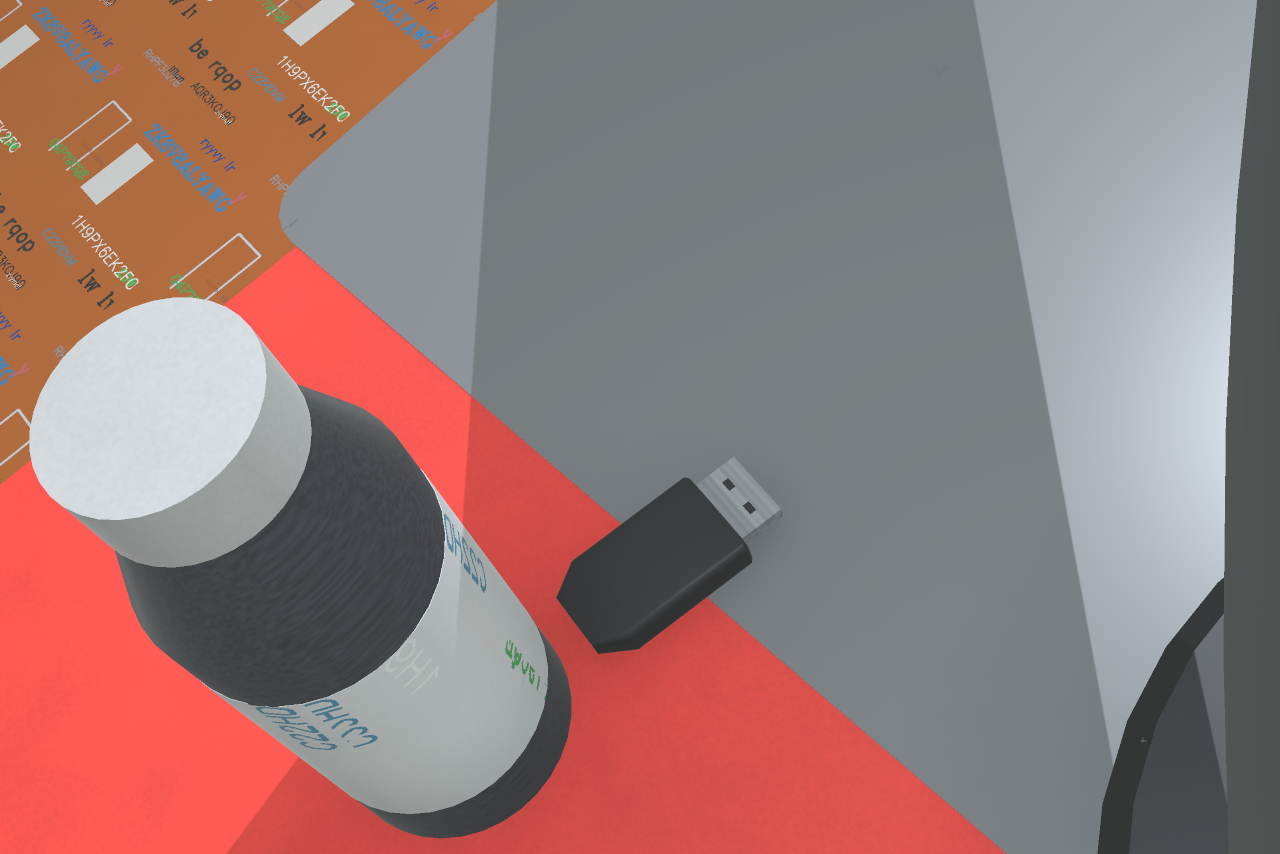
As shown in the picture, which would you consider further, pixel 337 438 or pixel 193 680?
pixel 193 680

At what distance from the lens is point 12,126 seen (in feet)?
5.296

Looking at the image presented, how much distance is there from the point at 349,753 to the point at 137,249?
134.5 cm

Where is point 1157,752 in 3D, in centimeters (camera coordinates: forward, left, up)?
(21.6, -7.0, -4.4)

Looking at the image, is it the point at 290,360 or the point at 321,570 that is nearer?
the point at 321,570

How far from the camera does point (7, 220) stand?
1.550 m

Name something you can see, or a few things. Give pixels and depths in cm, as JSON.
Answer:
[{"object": "bottle", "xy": [303, 567], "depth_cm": 19.8}]

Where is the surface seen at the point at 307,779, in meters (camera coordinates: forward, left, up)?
(0.283, 0.058, -0.062)

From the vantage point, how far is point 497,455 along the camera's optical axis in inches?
12.07

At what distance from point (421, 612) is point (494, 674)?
0.029 meters

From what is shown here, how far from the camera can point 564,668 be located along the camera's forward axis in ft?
0.924

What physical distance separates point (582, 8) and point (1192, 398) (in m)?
0.162

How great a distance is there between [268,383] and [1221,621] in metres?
0.133

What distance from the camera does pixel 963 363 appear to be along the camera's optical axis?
0.293m

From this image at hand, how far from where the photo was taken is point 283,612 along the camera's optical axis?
0.200m

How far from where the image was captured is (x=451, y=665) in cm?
22.9

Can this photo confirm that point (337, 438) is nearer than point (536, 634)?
Yes

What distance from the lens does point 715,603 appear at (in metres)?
0.281
